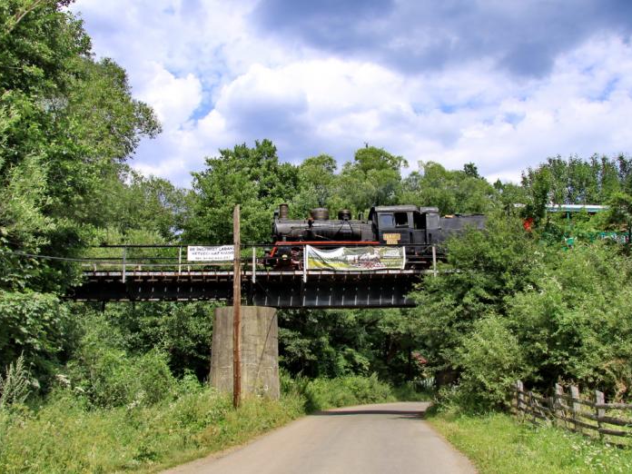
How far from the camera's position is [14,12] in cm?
2033

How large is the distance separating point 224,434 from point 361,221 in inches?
684

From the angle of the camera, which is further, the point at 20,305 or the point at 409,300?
the point at 409,300

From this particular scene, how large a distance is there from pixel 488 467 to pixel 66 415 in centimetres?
1001

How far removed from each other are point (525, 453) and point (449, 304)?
12943mm

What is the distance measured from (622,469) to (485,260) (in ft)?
53.3

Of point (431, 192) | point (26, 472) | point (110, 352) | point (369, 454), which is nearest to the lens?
point (26, 472)

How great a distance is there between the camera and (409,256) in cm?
2819

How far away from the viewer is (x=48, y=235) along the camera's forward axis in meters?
19.5

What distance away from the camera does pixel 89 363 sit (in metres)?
23.9

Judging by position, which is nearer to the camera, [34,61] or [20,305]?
[20,305]

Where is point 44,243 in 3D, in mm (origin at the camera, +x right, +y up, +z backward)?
(-8003, -201, -17972)

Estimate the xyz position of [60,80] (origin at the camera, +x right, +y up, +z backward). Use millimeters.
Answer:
(-9463, 5805, -22598)

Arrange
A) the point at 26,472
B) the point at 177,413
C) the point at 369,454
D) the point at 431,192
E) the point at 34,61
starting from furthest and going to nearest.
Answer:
the point at 431,192 > the point at 34,61 > the point at 177,413 > the point at 369,454 > the point at 26,472

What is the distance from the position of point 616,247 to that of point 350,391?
84.4 ft

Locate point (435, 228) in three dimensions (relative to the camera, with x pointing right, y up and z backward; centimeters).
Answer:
(638, 46, -3209)

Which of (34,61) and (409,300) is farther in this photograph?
(409,300)

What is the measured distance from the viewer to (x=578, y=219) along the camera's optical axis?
29.1m

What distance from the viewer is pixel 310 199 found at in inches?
2083

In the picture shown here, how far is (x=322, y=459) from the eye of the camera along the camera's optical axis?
13859 mm

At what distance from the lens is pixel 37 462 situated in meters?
11.2

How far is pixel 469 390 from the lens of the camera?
71.8ft

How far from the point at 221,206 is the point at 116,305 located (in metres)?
11.8
